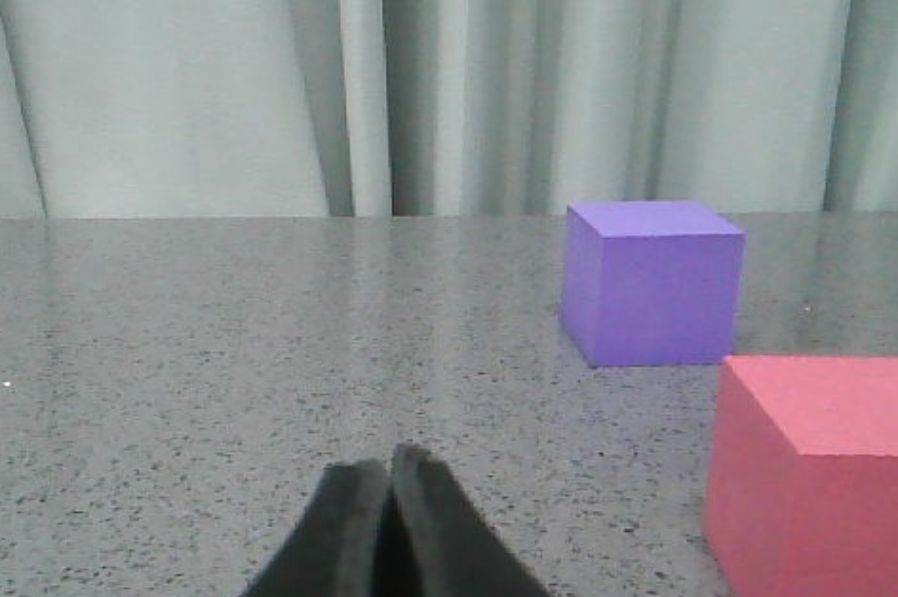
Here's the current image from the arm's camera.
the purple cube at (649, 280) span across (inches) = 3.1
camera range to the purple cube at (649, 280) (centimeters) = 39.4
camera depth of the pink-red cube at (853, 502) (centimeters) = 21.9
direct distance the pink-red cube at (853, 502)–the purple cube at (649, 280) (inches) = 7.2
